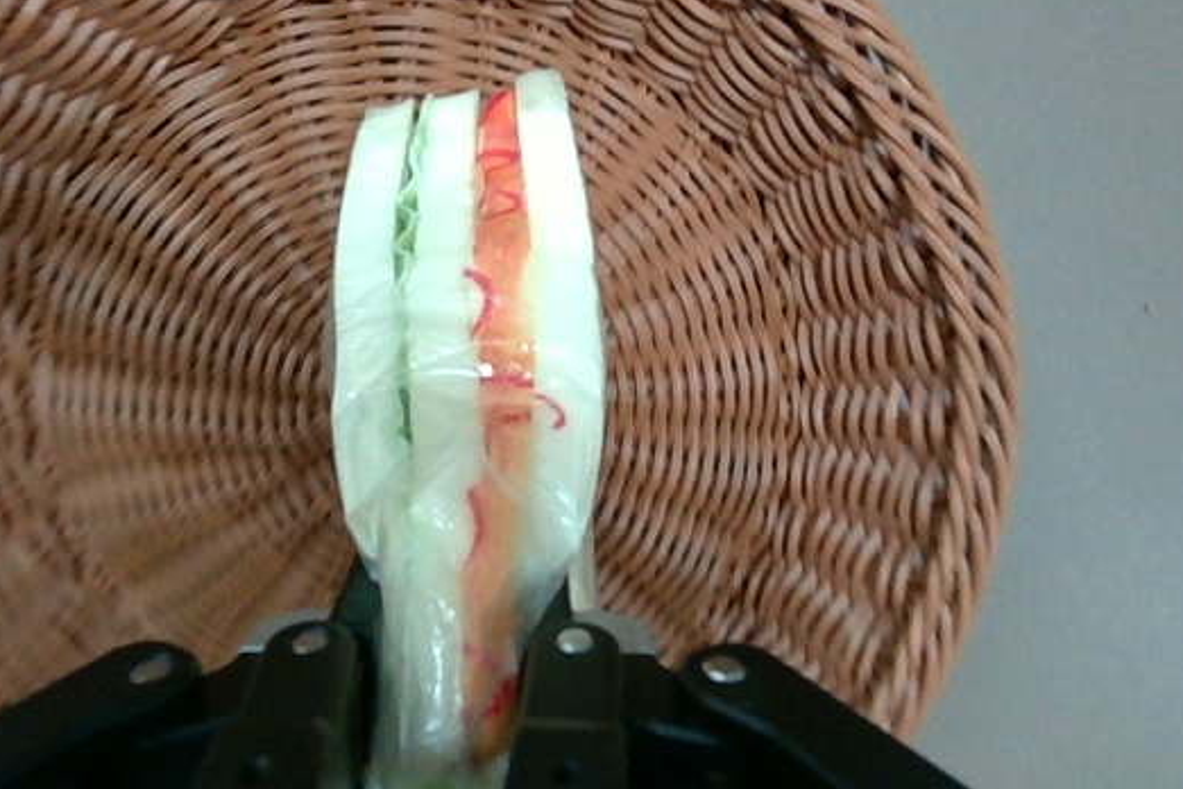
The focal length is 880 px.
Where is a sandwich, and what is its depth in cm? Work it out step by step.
Position in the image: (467, 395)
Opposite edges: (334, 447), (601, 447)
Size in pixels = 601 - 334 = 267 px
Real size ~ 4.4 cm
Distance from the camera = focal length * real size / size in pixels = 880 * 4.4 / 267 = 14.5 cm
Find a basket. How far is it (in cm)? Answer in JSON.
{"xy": [98, 348], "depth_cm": 24.3}
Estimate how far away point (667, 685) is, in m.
0.11
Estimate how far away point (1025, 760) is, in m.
0.28
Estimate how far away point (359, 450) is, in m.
0.14
